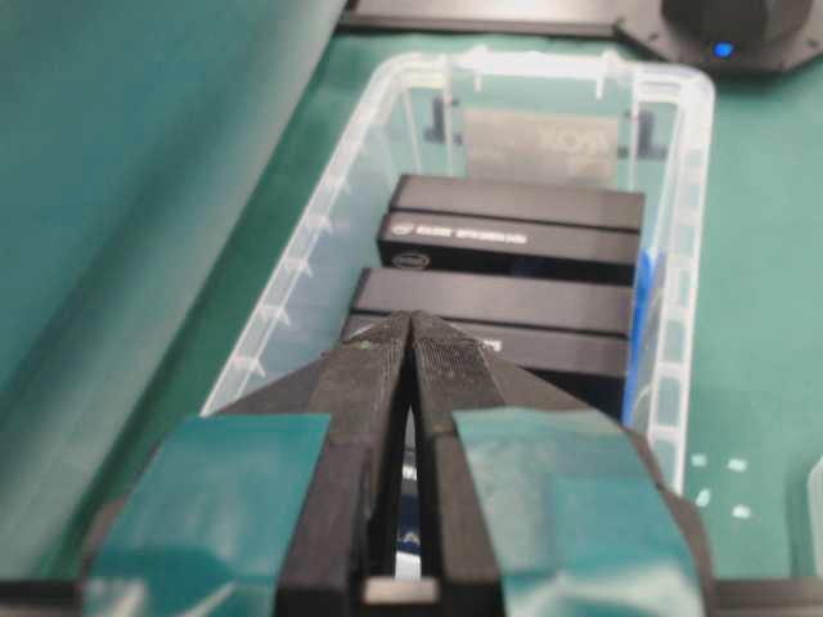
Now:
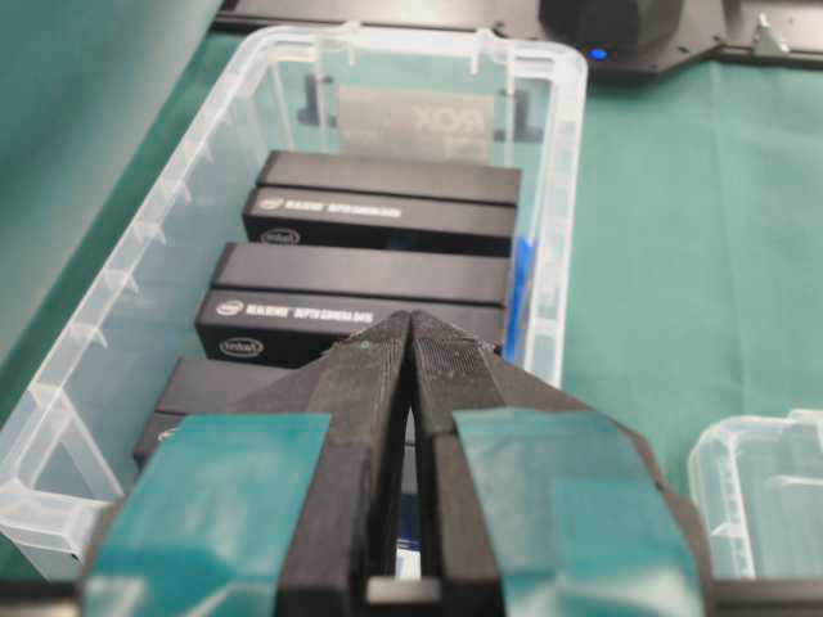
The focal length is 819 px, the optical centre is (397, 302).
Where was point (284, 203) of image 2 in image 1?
[415, 229]
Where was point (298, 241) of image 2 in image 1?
[428, 264]
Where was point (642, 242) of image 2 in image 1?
[765, 250]
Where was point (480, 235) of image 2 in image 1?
[603, 262]
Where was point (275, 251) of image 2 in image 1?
[407, 276]
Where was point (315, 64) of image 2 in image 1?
[443, 89]
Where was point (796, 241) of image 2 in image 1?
out of view
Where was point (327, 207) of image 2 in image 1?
[455, 233]
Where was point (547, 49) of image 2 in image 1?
[673, 73]
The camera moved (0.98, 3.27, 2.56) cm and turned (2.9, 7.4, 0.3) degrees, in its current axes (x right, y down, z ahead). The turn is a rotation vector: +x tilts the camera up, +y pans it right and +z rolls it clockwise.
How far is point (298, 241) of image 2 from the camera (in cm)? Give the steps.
In image 1: (428, 264)
Lens distortion: small
Without the rotation = (428, 264) rotated by (-2.9, -7.4, -0.3) degrees = (322, 306)
Parallax in y = 306 - 241 = 65 px
Pixels from centre = 306 - 302 = 4 px
Depth = (focal length * move down - pixels from centre * move ahead) / parallax = (819 * 3.27 - 4 * 2.56) / 65 = (2678.13 - 10.24) / 65 = 2667.89 / 65 = 41.0 cm
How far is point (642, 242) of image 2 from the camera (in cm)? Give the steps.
In image 1: (765, 250)
Lens distortion: small
Without the rotation = (765, 250) rotated by (-2.9, -7.4, -0.3) degrees = (643, 291)
Parallax in y = 291 - 242 = 49 px
Pixels from centre = 291 - 302 = -11 px
Depth = (focal length * move down - pixels from centre * move ahead) / parallax = (819 * 3.27 - (-11) * 2.56) / 49 = (2678.13 - (-28.16)) / 49 = 2706.29 / 49 = 55.2 cm
